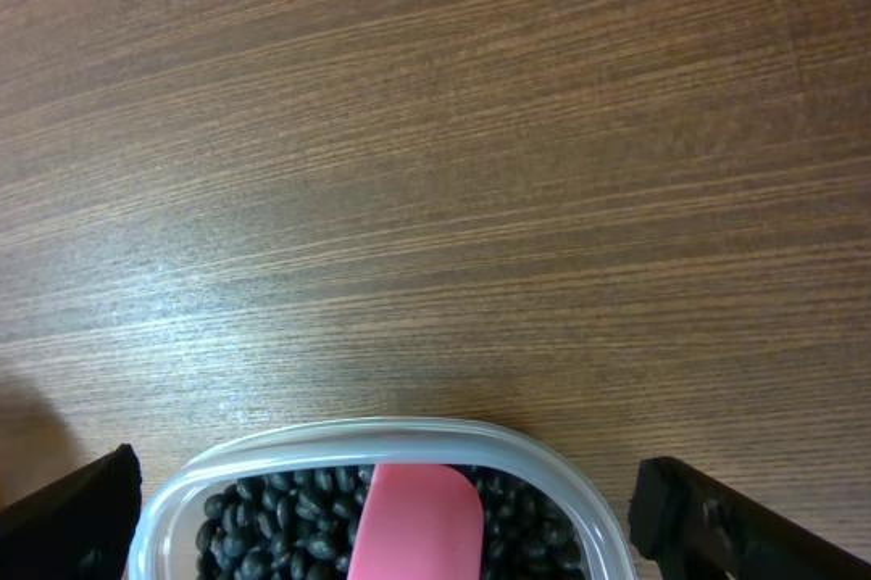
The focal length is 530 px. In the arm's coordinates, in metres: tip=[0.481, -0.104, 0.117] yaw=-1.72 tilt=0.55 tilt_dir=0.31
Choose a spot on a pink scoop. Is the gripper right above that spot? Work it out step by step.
Pink scoop: at (420, 534)
Going straight down, the gripper lands at: (449, 419)
Error right in the image ≈ -0.007 m
Error up in the image ≈ -0.031 m
Image right, in the arm's axes = (cos(yaw), sin(yaw)) = (cos(-1.72), sin(-1.72)) = (-0.149, -0.989)
Image up, in the arm's axes = (-sin(yaw), cos(yaw)) = (0.989, -0.149)
Move = error right × image right + error up × image up = -0.007 × (-0.149, -0.989) + (-0.031) × (0.989, -0.149) = (-0.030, 0.012) m
Goal = tip + move = (0.481, -0.104) + (-0.030, 0.012) = (0.451, -0.092) m
Distance to move = √((-0.030)² + 0.012²) = 0.032 m
Lined up (within 0.02 m)? 0.032 ≥ 0.02, so no
